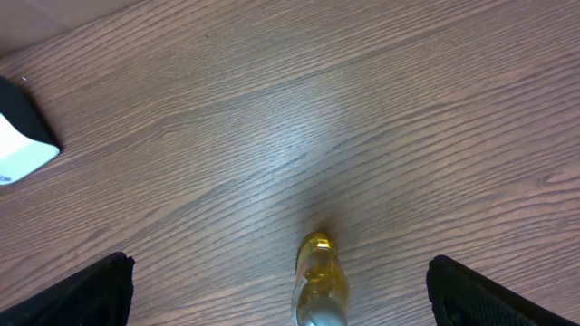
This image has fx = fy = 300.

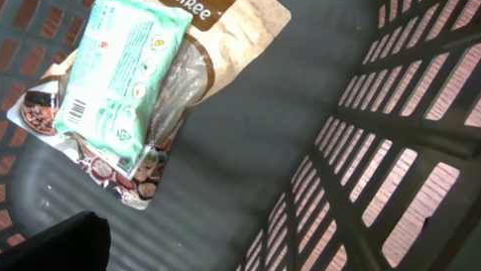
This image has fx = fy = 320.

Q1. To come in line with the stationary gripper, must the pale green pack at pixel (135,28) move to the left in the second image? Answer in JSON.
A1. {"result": false}

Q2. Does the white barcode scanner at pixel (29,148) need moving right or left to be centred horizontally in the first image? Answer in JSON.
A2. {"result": "right"}

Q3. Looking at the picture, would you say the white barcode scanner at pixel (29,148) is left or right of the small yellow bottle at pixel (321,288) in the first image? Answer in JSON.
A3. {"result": "left"}

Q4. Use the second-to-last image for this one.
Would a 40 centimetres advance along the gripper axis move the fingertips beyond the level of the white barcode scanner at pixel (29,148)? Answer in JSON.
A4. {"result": true}

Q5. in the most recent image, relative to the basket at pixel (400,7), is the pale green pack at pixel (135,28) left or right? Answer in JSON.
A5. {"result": "left"}

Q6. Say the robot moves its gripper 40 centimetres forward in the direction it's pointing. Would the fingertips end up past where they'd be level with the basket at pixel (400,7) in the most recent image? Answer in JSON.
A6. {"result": true}

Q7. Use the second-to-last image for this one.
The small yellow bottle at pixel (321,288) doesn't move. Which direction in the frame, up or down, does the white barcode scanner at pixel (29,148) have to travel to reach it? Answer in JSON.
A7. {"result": "down"}

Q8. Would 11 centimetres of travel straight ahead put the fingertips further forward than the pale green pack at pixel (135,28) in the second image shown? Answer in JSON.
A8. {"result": false}

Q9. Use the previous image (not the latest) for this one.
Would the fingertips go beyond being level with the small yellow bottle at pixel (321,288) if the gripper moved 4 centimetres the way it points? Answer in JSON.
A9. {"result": false}

